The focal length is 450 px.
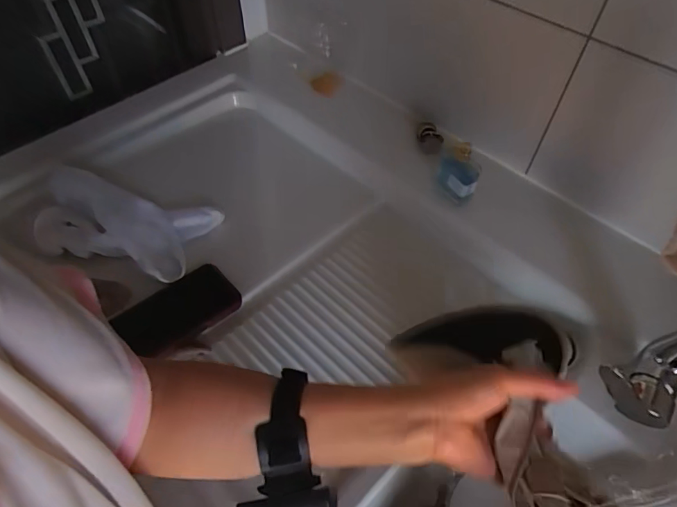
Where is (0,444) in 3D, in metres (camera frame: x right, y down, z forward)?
(-0.163, 0.092, 0.217)

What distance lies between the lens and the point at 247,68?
807mm

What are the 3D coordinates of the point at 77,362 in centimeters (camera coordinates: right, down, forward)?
(-15.3, 6.4, 26.4)

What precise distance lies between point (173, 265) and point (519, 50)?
533 millimetres

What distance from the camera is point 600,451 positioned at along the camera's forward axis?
0.480 meters

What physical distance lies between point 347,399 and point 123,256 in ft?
1.263

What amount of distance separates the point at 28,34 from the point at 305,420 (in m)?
0.705

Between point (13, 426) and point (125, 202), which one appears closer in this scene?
point (13, 426)

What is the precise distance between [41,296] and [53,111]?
636mm

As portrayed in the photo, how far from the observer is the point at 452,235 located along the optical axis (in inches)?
24.31

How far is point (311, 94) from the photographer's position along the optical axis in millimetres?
763

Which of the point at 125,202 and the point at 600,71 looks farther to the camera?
the point at 125,202

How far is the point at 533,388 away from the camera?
33.0 centimetres

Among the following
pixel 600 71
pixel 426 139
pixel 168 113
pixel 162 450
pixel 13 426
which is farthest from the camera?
pixel 168 113

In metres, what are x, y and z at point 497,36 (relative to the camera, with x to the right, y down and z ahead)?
(0.208, -0.284, 0.589)

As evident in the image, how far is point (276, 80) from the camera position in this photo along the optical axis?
78.5 cm

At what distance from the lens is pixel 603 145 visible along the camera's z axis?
55.4 cm

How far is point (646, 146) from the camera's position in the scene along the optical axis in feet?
1.696

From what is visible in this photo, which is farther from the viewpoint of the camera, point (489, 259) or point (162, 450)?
point (489, 259)

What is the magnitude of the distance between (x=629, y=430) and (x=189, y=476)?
1.429 ft

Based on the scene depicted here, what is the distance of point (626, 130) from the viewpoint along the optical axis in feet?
1.719

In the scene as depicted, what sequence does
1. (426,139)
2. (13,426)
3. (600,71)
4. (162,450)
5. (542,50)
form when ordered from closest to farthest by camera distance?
(13,426) < (162,450) < (600,71) < (542,50) < (426,139)

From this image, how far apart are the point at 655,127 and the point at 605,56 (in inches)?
3.83
